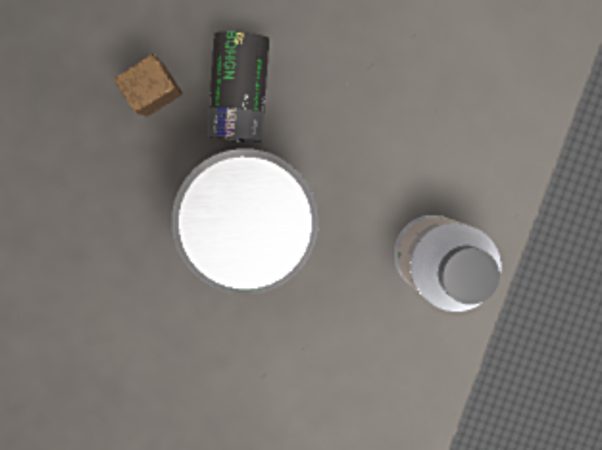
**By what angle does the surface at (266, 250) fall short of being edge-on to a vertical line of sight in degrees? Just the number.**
90

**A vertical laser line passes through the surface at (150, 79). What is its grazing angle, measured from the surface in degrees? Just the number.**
89

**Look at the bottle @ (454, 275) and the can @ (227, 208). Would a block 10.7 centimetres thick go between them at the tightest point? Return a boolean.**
False

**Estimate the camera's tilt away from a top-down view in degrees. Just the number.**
6

